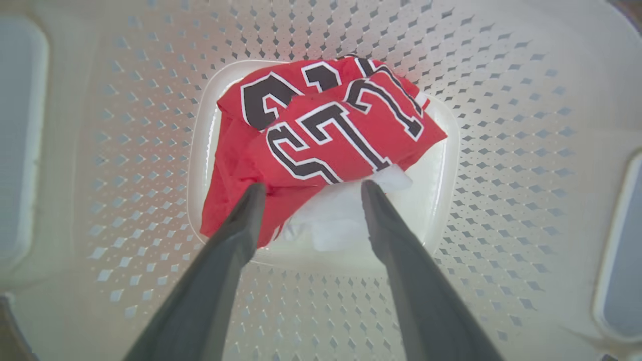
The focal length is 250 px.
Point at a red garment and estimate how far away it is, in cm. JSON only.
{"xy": [326, 121], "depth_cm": 16.6}
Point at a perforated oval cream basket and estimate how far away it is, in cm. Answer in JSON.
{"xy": [524, 64], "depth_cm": 15.6}
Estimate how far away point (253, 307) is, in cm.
18.9
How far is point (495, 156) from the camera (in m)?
0.216
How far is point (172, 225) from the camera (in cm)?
19.1
